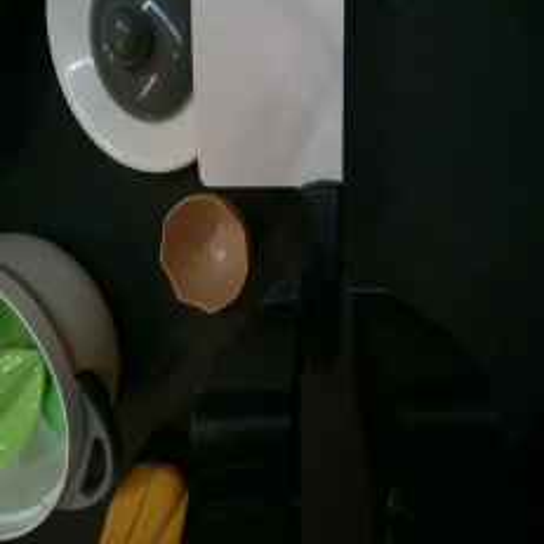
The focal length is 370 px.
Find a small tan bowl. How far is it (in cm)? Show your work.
Position in the image: (206, 236)
Opposite edges: (161, 253), (248, 253)
Apparent size = 248 - 161 = 87 px
Actual size ≈ 4.3 cm
Depth = focal length * actual size / apparent size = 370 * 4.3 / 87 = 18.3 cm
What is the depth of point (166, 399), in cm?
23.2
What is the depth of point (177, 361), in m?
0.226
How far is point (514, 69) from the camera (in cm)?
17.4
